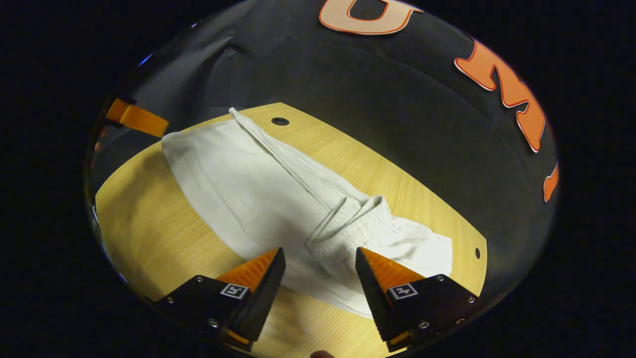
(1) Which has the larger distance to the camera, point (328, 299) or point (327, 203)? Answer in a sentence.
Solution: Between point (328, 299) and point (327, 203), the more distant from the lens is point (327, 203).
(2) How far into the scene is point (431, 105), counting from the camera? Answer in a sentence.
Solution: In this image, the depth of point (431, 105) is roughly 286 mm.
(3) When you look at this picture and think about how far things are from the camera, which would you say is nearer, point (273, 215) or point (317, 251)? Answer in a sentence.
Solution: For point (273, 215) versus point (317, 251), closer to the camera is point (317, 251).
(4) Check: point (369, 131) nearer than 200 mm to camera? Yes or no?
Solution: no
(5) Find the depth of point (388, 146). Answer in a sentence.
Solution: From the viewpoint of this photo, point (388, 146) is 463 mm away.
